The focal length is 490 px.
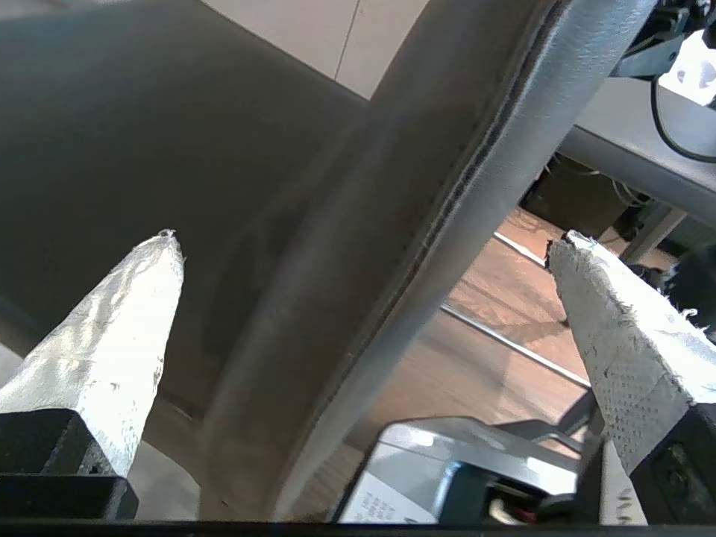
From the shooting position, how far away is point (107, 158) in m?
0.35

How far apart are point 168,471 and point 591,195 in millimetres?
1444

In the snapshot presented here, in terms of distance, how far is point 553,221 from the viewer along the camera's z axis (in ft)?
5.48

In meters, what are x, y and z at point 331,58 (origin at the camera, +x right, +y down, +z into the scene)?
(-0.077, -0.600, 1.378)

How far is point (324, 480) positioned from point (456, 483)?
0.971 ft

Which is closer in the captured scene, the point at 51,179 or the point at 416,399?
the point at 51,179

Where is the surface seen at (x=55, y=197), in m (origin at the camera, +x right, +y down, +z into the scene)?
(-0.203, -0.048, 0.309)

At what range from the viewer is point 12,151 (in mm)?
322

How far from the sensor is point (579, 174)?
1.56 m

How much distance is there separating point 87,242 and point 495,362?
105.7 cm

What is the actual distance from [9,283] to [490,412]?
1.00 m

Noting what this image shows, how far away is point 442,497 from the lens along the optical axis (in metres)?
0.61

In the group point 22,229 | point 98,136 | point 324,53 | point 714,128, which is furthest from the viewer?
point 324,53

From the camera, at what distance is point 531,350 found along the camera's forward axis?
49.79 inches

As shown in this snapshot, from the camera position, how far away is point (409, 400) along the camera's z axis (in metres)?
1.02

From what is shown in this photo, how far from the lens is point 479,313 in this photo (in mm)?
1297

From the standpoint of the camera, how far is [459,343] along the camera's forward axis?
119.5 cm

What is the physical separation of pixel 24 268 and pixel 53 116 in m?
0.15

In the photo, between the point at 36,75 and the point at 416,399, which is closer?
the point at 36,75

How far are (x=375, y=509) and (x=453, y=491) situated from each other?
0.11 m

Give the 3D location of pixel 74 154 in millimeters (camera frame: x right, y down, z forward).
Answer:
(-208, -84, 340)

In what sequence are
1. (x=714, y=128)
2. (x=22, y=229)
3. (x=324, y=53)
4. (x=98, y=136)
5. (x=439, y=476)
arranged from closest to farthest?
1. (x=22, y=229)
2. (x=98, y=136)
3. (x=439, y=476)
4. (x=714, y=128)
5. (x=324, y=53)

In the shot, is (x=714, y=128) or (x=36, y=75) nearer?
(x=36, y=75)
